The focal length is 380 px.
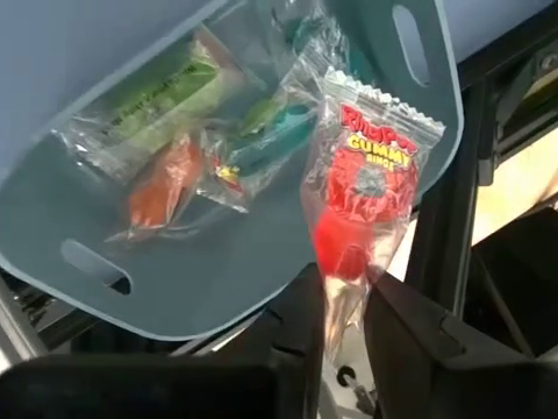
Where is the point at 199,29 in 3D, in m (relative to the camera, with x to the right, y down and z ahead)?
(-0.028, -0.064, 0.137)

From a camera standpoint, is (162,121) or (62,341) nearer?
(162,121)

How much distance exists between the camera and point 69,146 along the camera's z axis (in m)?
0.147

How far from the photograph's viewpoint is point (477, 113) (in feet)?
0.564

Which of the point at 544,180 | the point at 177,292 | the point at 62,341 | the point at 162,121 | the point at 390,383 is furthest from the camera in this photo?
the point at 544,180

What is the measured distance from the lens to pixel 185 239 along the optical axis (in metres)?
0.195

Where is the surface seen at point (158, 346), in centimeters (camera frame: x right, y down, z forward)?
(-5.7, 6.6, 18.7)

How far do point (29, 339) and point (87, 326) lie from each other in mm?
47

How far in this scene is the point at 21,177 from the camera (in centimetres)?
11.9

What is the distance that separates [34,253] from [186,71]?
8.0 cm

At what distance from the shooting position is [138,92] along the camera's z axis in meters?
0.141

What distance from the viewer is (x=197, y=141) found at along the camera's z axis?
0.158 metres

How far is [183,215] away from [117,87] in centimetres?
7.2

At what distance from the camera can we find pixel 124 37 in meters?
0.145

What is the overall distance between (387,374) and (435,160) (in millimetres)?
103

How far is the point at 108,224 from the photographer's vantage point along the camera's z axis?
16.6 centimetres

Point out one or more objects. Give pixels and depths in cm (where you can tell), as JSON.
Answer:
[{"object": "teal tray", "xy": [76, 268], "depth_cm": 14.2}, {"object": "red gummy sweet", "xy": [359, 199]}]

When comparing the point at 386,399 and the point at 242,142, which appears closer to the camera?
the point at 386,399
